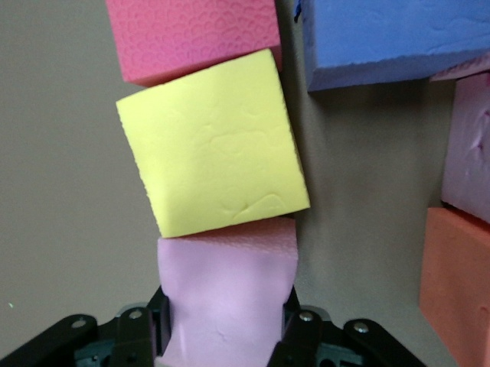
Q: After a left-right mirror of this image, would the blue block near (360, 41) sit in the right or left half?
A: Left.
Q: Which way should a virtual pan shift the view, left or right, so that the blue block near (360, 41) drifts toward the edge?
A: Left.
Q: Sorting by position in the frame with the highest in the image listed first, which of the yellow block near (210, 137) or the blue block near (360, 41) comes first?
A: The blue block.
